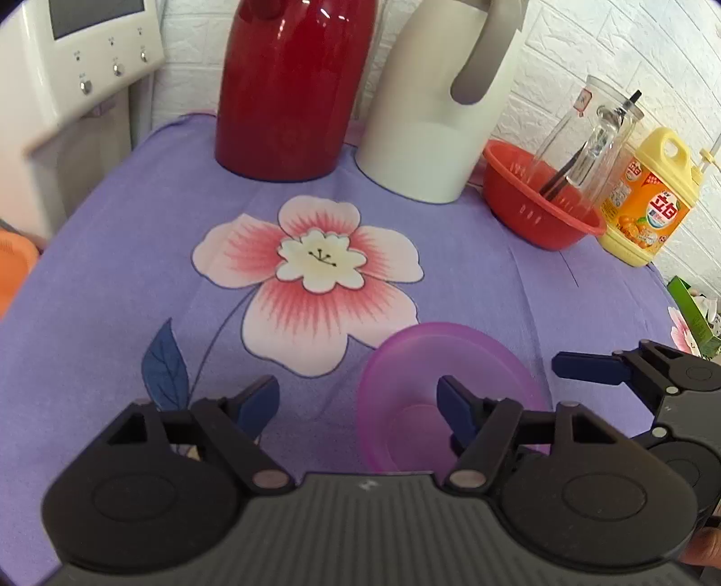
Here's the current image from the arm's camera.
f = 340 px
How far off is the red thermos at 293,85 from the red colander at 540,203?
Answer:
10.0 inches
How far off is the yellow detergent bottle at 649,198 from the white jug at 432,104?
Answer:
14.9 inches
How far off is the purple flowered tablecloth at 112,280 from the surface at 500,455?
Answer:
8.8 inches
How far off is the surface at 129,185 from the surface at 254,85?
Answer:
5.5 inches
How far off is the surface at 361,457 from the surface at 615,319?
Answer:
13.3 inches
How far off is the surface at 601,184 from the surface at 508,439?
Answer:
15.2 inches
